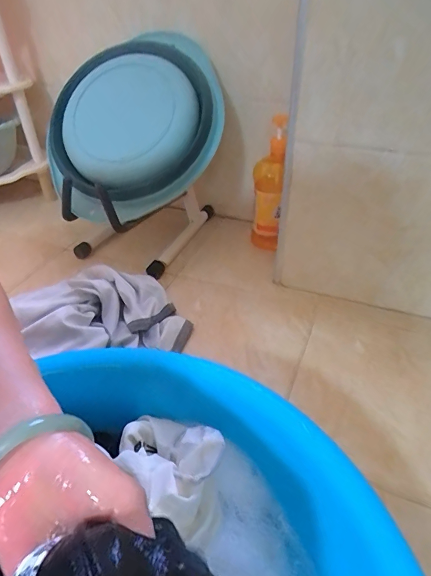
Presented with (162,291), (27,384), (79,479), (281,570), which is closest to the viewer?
(79,479)

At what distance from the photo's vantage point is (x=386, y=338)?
0.654 meters

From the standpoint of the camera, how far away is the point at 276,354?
2.092 feet

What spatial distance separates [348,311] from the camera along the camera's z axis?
0.711 meters

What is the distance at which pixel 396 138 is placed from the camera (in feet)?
1.801

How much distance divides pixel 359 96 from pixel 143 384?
1.518ft

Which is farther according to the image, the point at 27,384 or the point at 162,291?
the point at 162,291

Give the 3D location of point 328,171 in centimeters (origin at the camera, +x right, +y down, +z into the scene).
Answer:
(18.4, -18.9, 62.3)

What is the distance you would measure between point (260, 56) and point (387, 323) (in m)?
0.538

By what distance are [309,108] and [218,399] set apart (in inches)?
18.63

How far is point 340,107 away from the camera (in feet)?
1.832

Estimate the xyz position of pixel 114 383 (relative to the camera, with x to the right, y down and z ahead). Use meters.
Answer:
(-0.111, 0.105, 0.423)

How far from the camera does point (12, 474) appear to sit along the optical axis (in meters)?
0.209

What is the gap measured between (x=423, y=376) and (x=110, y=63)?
805 millimetres

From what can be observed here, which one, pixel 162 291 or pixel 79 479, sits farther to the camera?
pixel 162 291

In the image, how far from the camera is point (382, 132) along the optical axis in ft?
1.826

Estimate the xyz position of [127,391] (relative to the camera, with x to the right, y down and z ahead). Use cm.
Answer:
(-9.7, 11.4, 42.2)

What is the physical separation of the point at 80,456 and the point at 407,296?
25.08 inches

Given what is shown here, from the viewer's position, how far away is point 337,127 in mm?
602

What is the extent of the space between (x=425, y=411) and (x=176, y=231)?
2.073ft

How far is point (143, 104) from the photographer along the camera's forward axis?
76.2cm

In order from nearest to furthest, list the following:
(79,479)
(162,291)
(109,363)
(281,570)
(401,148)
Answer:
1. (79,479)
2. (281,570)
3. (109,363)
4. (401,148)
5. (162,291)

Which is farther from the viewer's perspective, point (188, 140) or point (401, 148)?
point (188, 140)
